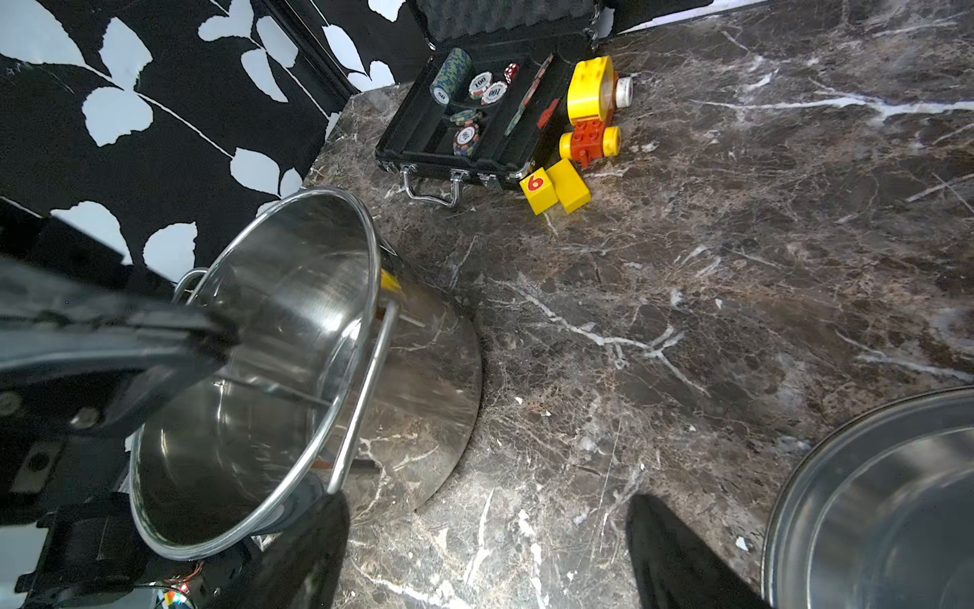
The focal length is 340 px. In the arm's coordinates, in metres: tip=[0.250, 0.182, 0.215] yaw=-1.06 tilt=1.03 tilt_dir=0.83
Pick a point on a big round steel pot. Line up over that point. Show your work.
Big round steel pot: at (350, 375)
Spot straight below the gripper: (610, 509)
Gap right in the image ≈ -0.098 m
Gap up in the image ≈ 0.060 m
Image right, in the arm's axes = (cos(yaw), sin(yaw)) = (cos(-1.06), sin(-1.06)) = (0.489, -0.872)
Image up, in the arm's axes = (-sin(yaw), cos(yaw)) = (0.872, 0.489)
Move = gap right × image right + gap up × image up = -0.098 × (0.489, -0.872) + 0.060 × (0.872, 0.489) = (0.004, 0.115) m
Target = tip + move = (0.250, 0.182) + (0.004, 0.115) = (0.254, 0.297) m
Distance to move = √(0.004² + 0.115²) = 0.115 m
Lined up before the move (within 0.02 m)? 0.115 ≥ 0.02, so no
